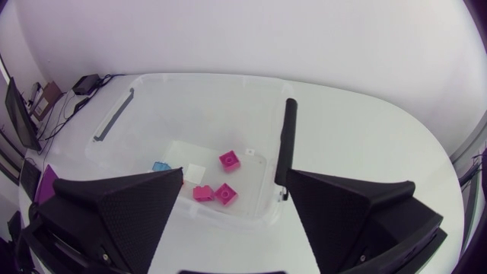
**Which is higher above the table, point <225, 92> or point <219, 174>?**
point <225, 92>

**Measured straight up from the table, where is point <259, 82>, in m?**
~0.175 m

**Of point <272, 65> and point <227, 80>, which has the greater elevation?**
point <227, 80>

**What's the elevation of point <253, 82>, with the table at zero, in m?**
~0.174 m

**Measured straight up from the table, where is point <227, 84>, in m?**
~0.167 m

